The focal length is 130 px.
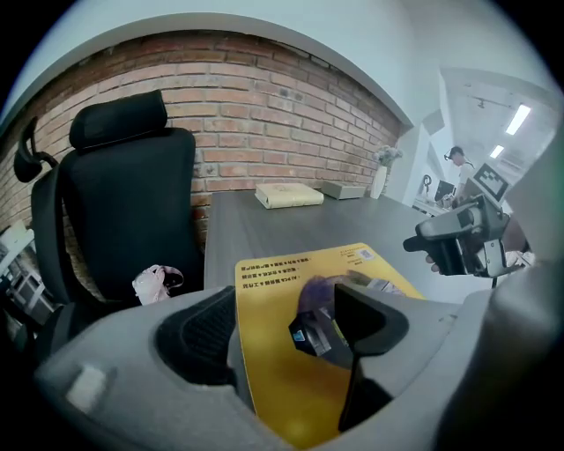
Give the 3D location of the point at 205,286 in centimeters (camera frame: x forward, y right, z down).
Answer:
(16.0, -10.9, 9.0)

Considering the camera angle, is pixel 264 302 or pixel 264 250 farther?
pixel 264 250

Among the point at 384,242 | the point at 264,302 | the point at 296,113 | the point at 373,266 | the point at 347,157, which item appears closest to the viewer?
the point at 264,302

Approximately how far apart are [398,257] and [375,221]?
0.668ft

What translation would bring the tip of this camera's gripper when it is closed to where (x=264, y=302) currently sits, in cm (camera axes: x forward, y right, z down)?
(4.2, -3.2, 4.8)

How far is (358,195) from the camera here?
0.672 m

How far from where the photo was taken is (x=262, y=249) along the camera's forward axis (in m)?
0.245

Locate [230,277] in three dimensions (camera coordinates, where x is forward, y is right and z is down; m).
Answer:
(0.179, -0.079, 0.082)

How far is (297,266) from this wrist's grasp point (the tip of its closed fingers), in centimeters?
10.7

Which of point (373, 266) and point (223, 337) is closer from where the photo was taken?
point (223, 337)

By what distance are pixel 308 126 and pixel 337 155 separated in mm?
245

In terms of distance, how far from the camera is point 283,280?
0.611 ft

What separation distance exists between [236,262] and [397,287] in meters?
0.281

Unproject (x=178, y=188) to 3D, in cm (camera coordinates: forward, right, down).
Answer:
(35.8, -34.1, -11.1)

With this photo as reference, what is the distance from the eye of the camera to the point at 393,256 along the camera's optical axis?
0.834ft

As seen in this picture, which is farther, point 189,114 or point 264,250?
point 189,114

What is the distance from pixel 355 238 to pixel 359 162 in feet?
2.402

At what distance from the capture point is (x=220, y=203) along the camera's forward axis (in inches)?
16.49

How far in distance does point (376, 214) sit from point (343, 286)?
1.792ft

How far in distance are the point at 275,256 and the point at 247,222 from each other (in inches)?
5.53

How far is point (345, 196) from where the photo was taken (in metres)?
0.614

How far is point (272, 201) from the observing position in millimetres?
403

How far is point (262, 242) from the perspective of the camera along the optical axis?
265mm

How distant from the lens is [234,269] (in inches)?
7.70

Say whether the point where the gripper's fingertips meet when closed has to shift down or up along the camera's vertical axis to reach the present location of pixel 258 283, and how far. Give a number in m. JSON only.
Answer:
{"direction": "down", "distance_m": 0.033}

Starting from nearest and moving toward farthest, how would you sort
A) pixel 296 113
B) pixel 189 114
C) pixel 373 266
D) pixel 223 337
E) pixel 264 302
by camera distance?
pixel 223 337, pixel 264 302, pixel 373 266, pixel 189 114, pixel 296 113

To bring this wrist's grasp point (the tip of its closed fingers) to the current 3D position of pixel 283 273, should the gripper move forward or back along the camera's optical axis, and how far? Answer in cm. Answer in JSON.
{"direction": "forward", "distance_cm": 8.8}
